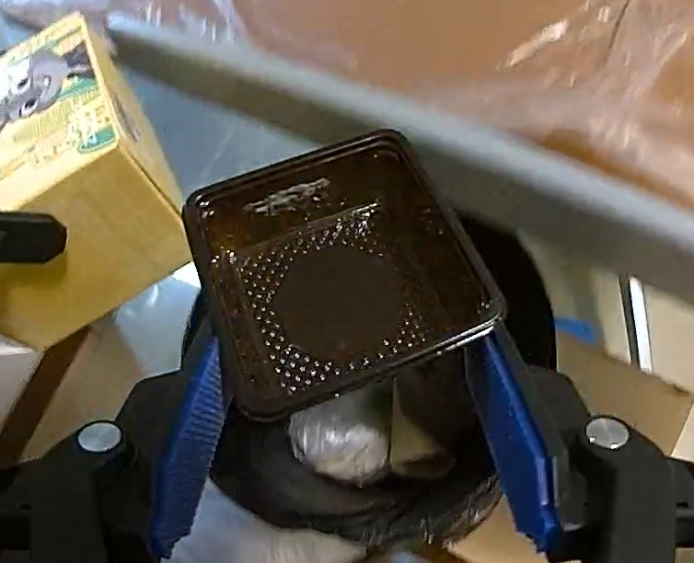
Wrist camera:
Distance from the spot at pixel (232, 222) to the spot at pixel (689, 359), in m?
~1.00 m
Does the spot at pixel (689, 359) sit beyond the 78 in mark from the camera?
nope
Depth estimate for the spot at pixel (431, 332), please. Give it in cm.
~11 cm
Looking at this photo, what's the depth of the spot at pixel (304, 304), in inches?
~5 in
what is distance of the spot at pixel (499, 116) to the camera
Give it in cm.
~19 cm
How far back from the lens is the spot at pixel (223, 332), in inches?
~4 in
